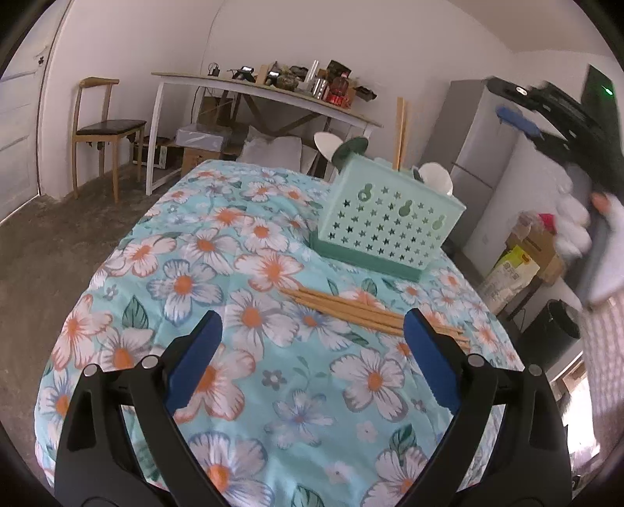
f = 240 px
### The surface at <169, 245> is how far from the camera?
Maybe 20.7 cm.

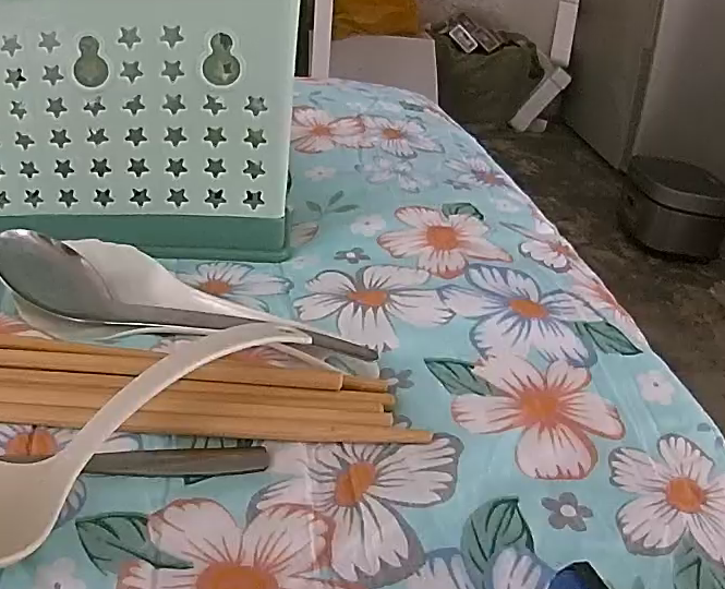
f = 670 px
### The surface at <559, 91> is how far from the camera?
Maybe 220.9 cm.

